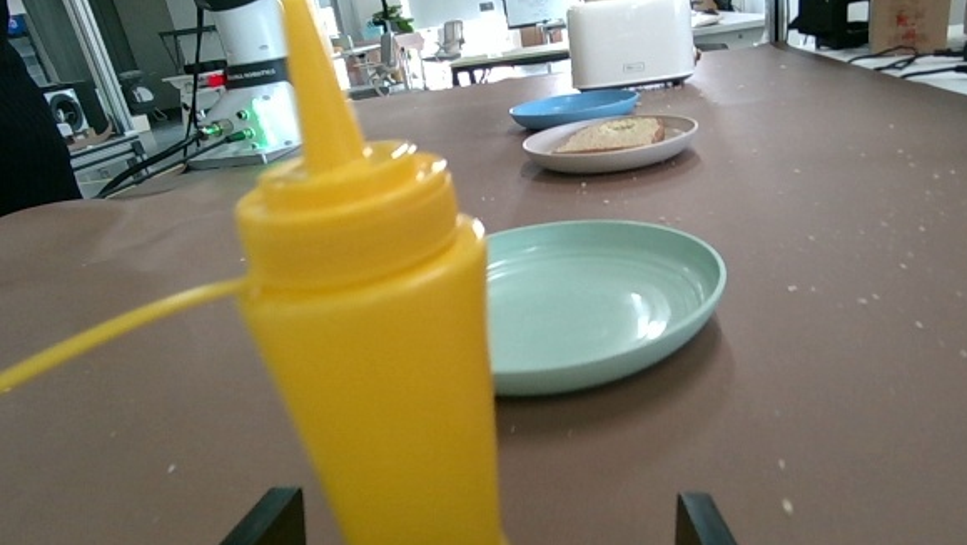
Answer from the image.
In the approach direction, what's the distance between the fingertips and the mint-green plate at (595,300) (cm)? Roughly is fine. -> About 22 cm.
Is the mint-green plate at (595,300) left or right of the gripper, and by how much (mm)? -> It comes to 47 mm to the right.
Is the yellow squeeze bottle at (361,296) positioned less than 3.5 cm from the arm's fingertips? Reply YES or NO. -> NO
